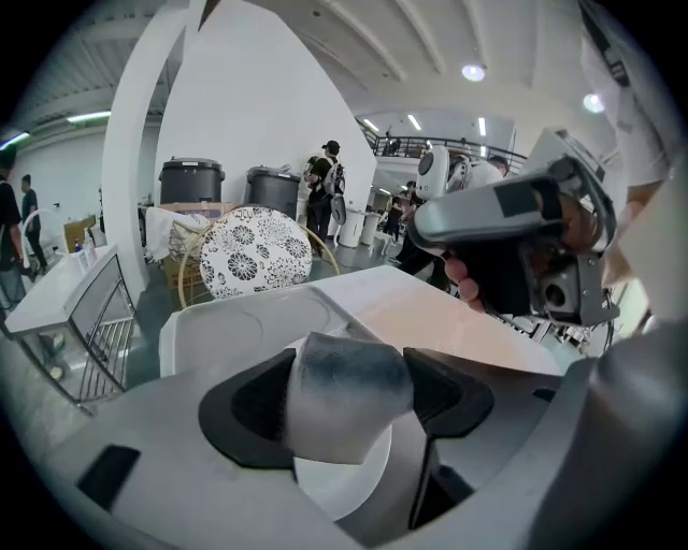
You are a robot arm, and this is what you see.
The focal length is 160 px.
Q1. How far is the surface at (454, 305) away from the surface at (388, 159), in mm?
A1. 5912 millimetres.

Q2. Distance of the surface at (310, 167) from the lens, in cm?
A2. 207.6 centimetres.

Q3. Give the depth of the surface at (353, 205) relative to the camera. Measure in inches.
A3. 134.3 inches.

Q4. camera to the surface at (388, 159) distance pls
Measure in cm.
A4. 471.0 centimetres.

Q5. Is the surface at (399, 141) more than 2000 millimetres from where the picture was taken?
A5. Yes.

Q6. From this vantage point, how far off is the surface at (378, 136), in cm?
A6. 501.2 centimetres.

